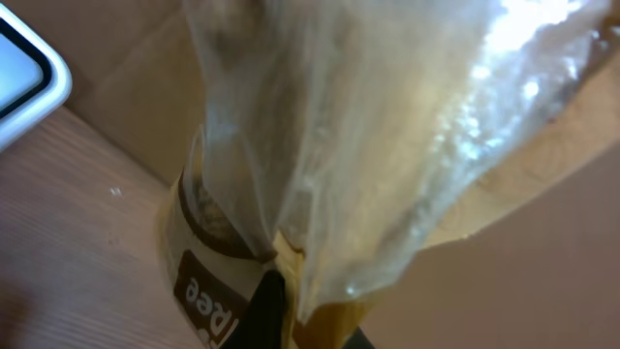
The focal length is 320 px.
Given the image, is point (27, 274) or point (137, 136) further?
point (137, 136)

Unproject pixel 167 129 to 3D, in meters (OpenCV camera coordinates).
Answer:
(-0.127, -0.039, 0.283)

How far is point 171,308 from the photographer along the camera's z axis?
0.28 m

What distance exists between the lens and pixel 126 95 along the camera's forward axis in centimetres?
26.5

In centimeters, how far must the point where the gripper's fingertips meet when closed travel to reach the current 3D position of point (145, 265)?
22.9

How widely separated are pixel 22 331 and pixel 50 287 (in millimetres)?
27

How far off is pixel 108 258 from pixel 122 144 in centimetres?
10.5

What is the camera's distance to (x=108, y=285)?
0.24m

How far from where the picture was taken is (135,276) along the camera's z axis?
260 millimetres

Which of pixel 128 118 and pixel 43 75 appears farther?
pixel 128 118

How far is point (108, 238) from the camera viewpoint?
10.01 inches

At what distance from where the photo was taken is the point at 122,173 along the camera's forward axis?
11.18 inches

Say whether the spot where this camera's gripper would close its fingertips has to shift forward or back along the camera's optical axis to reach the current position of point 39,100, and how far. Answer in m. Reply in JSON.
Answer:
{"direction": "forward", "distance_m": 0.079}

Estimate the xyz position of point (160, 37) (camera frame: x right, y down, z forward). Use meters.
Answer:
(-0.108, -0.099, 0.228)

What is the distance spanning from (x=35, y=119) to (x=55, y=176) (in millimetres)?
86

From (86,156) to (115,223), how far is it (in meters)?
0.06

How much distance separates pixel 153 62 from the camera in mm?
241

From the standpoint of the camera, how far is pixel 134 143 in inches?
11.77

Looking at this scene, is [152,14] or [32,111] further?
[152,14]

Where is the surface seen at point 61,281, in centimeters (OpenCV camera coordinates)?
(-17.3, 7.6, 21.9)

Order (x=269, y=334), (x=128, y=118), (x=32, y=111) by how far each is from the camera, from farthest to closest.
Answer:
(x=128, y=118)
(x=32, y=111)
(x=269, y=334)

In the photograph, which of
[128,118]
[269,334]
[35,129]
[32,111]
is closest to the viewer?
[269,334]

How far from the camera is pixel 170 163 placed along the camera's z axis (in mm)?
311

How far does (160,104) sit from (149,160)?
0.07 m

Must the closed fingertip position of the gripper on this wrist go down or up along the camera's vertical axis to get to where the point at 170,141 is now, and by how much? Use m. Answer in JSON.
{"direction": "up", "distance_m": 0.065}

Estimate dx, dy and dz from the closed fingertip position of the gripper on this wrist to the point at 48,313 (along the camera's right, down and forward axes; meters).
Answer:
(-0.172, 0.059, 0.112)

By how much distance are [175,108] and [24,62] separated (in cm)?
10.5
